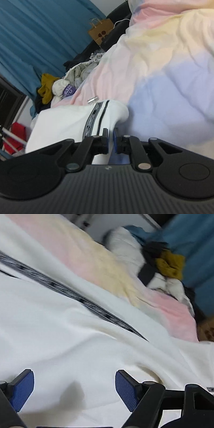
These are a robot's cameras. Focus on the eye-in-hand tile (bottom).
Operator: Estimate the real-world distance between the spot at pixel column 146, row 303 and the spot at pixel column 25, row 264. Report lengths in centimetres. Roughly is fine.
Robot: The distance of the spot at pixel column 146, row 303 from the spot at pixel column 25, row 264 is about 47 centimetres.
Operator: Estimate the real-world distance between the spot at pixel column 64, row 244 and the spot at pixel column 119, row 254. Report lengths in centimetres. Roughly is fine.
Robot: The distance of the spot at pixel column 64, row 244 from the spot at pixel column 119, row 254 is about 76 centimetres.
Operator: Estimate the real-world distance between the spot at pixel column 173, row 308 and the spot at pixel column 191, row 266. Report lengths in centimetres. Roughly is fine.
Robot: The distance of the spot at pixel column 173, row 308 from the spot at pixel column 191, row 266 is about 116 centimetres.
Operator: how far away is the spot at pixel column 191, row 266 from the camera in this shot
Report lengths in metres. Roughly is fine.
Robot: From where the picture was taken, the spot at pixel column 191, row 266 is about 1.69 metres away.
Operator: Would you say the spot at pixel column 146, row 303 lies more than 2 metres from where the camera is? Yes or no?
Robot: No.
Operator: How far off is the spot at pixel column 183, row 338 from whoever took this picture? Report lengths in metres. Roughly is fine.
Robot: Along the camera's viewing axis, the spot at pixel column 183, row 338 is 0.66 metres out.
